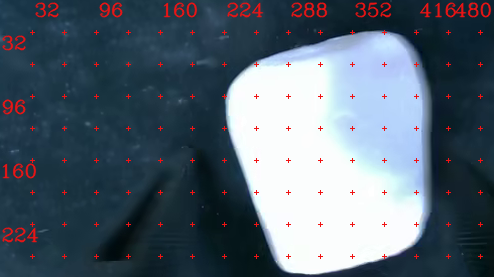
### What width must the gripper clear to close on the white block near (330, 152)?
63 mm

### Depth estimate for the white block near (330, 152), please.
103 mm

